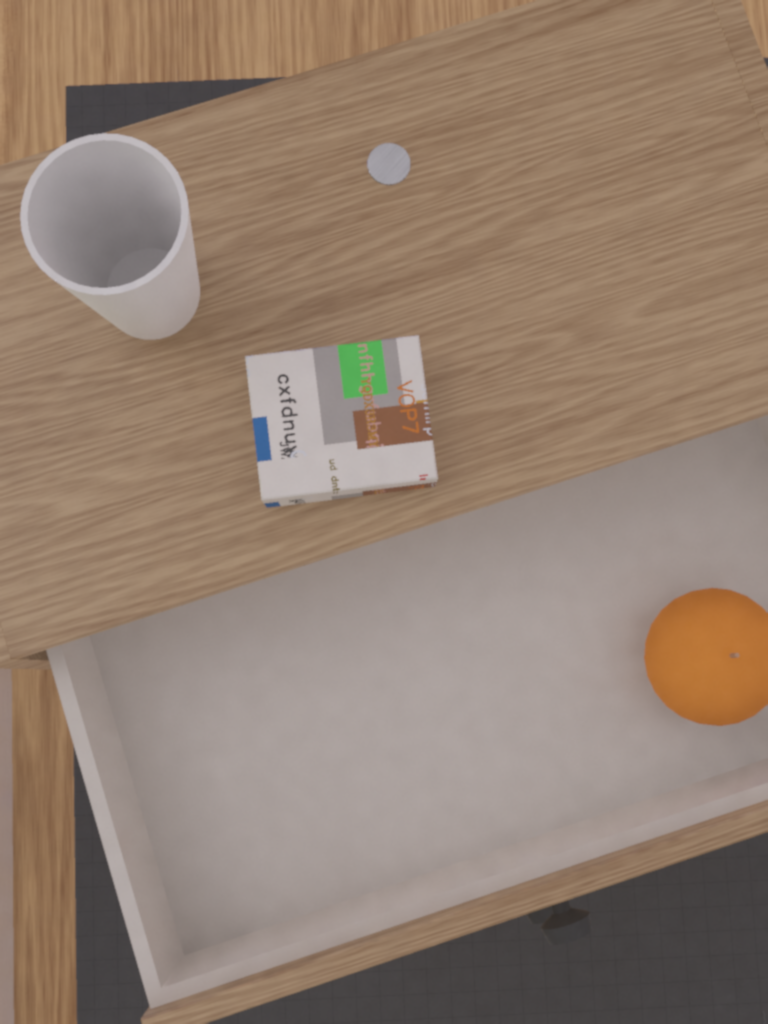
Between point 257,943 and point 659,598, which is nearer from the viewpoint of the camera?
point 257,943

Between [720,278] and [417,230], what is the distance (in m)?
0.16

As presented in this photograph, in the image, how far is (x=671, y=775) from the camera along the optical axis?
2.387 ft

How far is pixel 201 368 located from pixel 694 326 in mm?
256

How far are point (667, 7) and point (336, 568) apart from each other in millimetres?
361

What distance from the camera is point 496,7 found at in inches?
78.03

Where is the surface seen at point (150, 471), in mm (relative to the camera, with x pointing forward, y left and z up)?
(638, 119, 21)

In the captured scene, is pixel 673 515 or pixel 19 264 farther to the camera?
pixel 673 515

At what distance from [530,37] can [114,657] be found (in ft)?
1.38

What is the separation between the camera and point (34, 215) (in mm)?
547

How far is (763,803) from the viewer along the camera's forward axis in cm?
64.5

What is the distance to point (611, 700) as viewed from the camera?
0.73 metres

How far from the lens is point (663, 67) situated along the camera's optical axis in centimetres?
66.7

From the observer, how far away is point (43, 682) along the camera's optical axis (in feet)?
6.04

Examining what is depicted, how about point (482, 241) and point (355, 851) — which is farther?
point (355, 851)

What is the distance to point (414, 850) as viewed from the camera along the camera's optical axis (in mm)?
721

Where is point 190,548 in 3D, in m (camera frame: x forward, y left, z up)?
(0.633, 0.098, -0.018)
